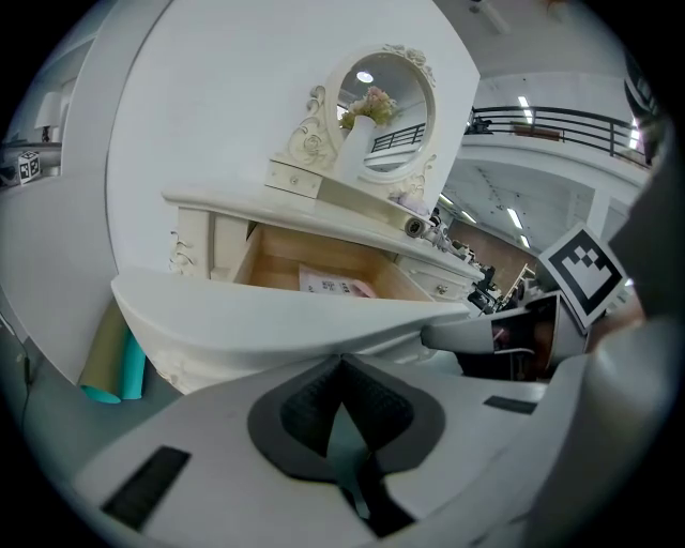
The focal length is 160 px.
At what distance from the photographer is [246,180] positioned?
1.584ft

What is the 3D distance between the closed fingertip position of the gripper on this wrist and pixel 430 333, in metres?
0.090

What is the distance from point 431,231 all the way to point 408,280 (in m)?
0.329

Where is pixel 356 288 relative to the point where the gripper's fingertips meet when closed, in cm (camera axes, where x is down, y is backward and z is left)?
(-1.5, -24.1, -2.9)

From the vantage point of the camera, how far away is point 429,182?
69.3 cm

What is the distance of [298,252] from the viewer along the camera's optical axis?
0.347 m

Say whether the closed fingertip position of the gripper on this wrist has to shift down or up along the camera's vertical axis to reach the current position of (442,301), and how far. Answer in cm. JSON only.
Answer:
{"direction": "down", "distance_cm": 5.0}

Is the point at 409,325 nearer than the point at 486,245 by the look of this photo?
Yes

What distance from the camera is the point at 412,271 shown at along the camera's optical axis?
15.95 inches

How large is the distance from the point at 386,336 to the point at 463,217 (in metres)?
6.540

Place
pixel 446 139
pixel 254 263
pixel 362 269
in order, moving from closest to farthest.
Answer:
1. pixel 254 263
2. pixel 362 269
3. pixel 446 139

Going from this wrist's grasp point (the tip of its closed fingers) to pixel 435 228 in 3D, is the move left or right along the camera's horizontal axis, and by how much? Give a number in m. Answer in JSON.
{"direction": "right", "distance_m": 0.340}

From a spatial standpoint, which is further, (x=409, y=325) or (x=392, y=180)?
(x=392, y=180)

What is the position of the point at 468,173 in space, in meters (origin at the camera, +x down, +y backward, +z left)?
(-2.176, -2.725, -2.865)

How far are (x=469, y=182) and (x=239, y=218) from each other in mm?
4831

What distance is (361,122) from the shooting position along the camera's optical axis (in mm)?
417

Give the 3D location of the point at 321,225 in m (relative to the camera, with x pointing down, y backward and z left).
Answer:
(-0.072, -0.249, 0.029)

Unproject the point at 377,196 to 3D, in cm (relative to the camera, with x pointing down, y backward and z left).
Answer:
(-27.5, -55.6, -13.7)

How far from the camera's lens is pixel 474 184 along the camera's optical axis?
298.5cm

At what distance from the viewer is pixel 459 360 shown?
4.77 inches

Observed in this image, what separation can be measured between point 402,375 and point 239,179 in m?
0.681

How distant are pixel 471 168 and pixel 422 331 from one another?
4122 millimetres

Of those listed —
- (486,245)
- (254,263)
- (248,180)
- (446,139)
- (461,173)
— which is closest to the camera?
(254,263)

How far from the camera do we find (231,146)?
415 mm

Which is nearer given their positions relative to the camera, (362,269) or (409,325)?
(409,325)

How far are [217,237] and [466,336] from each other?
37.8 centimetres

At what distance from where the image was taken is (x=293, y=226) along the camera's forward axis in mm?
236
